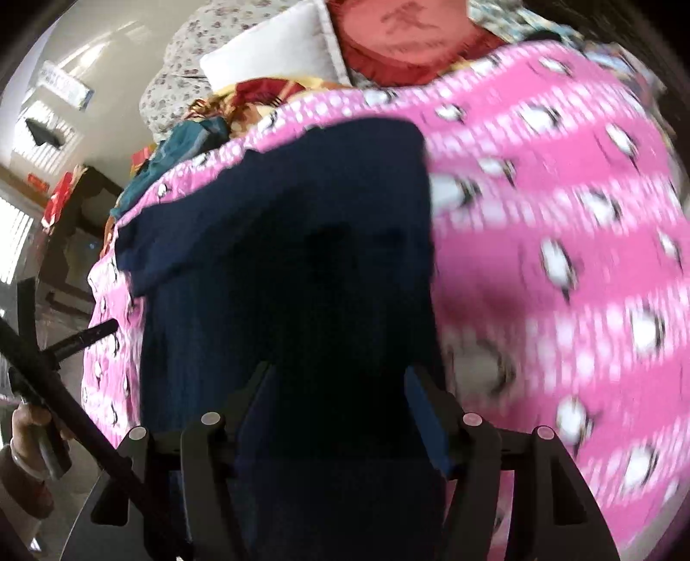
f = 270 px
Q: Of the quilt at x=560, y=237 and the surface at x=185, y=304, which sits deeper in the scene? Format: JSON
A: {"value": "surface at x=185, y=304"}
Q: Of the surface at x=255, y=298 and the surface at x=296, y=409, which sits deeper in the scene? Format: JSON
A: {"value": "surface at x=255, y=298"}
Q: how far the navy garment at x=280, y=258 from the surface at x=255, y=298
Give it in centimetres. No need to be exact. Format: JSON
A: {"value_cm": 4}
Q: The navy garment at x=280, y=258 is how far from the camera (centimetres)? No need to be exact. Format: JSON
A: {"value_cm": 22}
